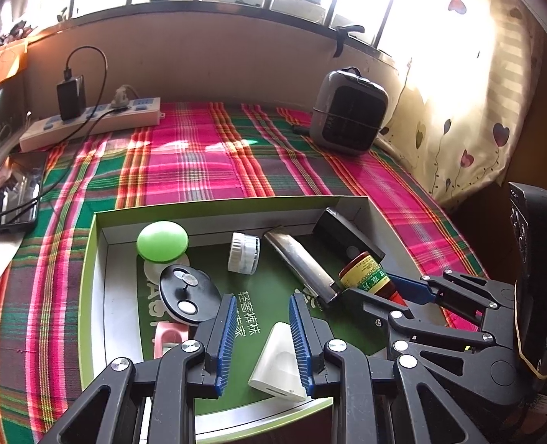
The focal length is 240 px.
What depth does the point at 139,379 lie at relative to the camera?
5.7 cm

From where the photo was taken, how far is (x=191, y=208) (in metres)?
0.162

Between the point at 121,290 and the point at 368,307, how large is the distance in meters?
0.167

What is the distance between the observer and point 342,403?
0.164 ft

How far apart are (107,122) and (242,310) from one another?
32.6 cm

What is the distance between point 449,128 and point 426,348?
59.3 centimetres

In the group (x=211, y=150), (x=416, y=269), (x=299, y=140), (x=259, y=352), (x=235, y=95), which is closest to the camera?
(x=259, y=352)

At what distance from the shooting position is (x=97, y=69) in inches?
11.87

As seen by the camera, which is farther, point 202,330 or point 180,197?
point 180,197

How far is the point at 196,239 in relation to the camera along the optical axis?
17.5 cm

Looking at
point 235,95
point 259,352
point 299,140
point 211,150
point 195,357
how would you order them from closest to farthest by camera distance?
1. point 195,357
2. point 259,352
3. point 211,150
4. point 299,140
5. point 235,95

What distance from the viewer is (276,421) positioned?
8.0 centimetres

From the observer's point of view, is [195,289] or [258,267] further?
[258,267]

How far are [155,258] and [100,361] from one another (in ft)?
0.237

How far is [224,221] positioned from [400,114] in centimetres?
58.0

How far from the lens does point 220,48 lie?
37.2cm

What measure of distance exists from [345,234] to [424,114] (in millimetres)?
538

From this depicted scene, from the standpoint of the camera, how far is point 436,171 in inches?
19.27

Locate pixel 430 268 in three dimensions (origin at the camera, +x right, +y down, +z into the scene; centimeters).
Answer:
(18.9, 5.2, 23.4)

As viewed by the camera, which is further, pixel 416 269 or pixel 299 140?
pixel 299 140

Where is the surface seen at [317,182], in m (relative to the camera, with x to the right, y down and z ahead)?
(0.055, -0.050, 0.290)

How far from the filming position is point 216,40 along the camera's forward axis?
14.05 inches

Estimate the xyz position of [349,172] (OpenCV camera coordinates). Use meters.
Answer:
(0.111, -0.073, 0.332)
